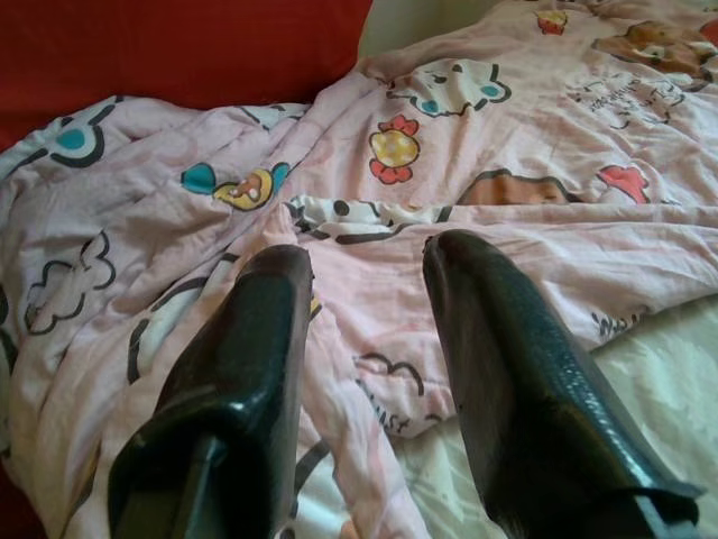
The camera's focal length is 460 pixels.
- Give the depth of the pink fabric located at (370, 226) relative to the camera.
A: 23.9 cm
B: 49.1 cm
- B
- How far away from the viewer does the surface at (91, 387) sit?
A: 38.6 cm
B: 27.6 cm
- A
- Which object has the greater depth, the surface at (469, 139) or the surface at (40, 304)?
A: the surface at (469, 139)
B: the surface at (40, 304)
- A
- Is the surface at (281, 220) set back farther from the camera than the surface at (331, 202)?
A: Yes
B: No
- B
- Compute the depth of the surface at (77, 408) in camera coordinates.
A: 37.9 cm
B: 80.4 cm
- A
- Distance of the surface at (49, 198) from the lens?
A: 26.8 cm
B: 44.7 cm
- B
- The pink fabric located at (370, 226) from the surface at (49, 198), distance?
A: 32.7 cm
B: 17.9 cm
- A
